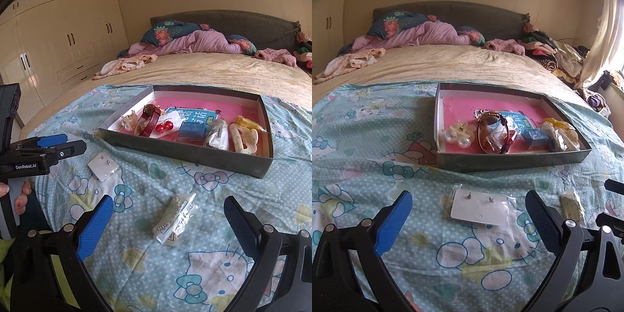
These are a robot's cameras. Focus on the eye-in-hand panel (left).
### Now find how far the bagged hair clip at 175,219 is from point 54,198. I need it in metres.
Straight line: 0.239 m.

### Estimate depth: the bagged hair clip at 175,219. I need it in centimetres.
About 15.0 cm from the camera.

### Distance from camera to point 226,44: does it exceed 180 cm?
no

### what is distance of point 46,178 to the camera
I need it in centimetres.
Estimated at 27.1 cm.

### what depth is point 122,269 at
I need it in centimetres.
Around 13.3 cm.

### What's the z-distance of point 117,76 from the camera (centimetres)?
Point 117,76 sits about 81.5 cm away.

